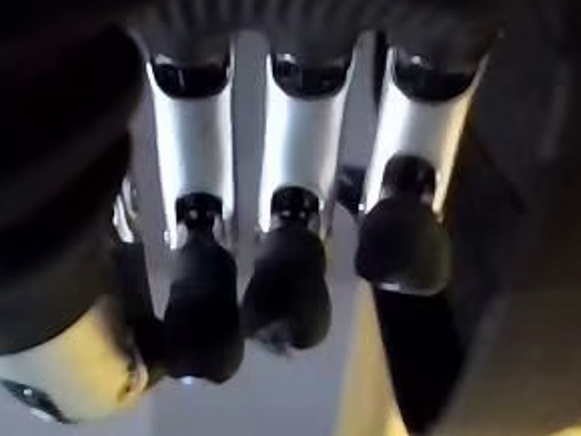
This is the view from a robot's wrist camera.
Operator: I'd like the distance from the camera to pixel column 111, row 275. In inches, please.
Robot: I'd estimate 3.2 inches.
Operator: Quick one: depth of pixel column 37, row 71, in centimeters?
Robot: Around 6.2 centimeters.
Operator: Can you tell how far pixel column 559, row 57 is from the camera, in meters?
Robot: Close to 0.134 meters.
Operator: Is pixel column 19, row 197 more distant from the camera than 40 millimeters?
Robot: Yes
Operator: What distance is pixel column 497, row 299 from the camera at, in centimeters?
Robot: 15.1 centimeters.
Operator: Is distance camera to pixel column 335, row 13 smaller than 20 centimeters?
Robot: Yes
